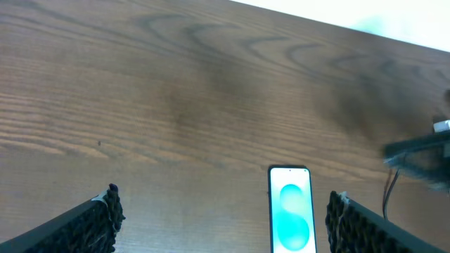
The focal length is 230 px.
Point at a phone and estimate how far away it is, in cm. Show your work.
Position in the image: (292, 229)
Opposite edges: (269, 210), (313, 208)
Span in pixels = √((313 - 269)² + (210 - 208)²) = 44 px
Real span ≈ 7.6 cm
Depth = focal length · real span / span in pixels = 230 · 7.6 / 44 = 39.7 cm
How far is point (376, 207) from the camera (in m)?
0.42
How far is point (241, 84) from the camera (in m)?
0.43
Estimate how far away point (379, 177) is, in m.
0.44
